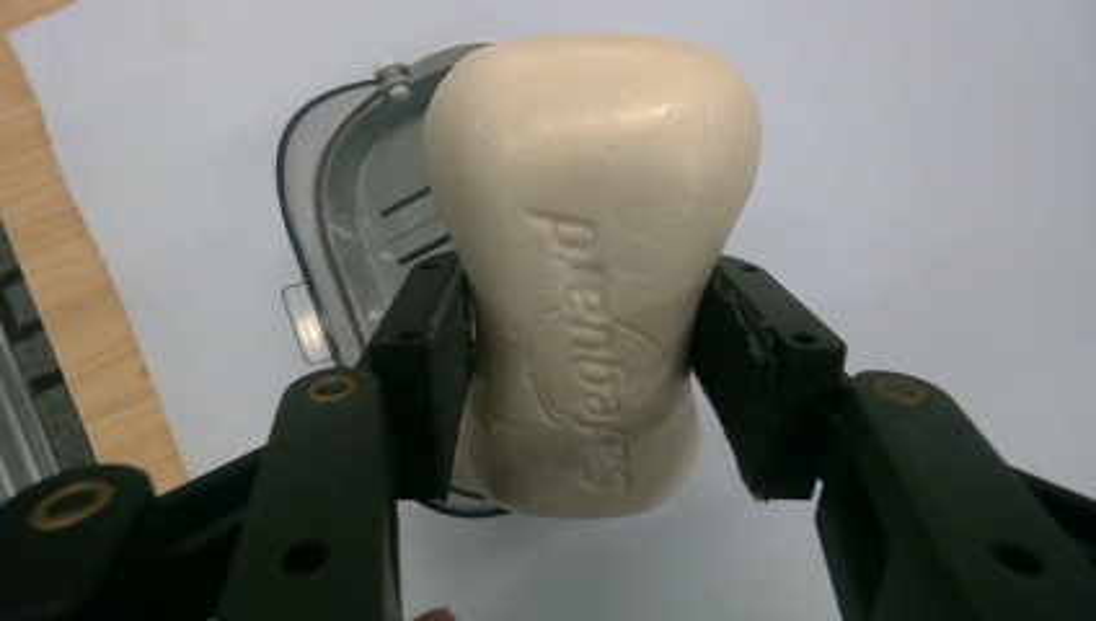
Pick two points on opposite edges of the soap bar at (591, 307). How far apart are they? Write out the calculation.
True size ≈ 8.4 cm
Edges: (591, 37), (591, 516)
Size in the image = 516 - 37 = 479 px
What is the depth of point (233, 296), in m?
0.194
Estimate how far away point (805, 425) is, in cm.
7.9
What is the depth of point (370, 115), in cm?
16.1
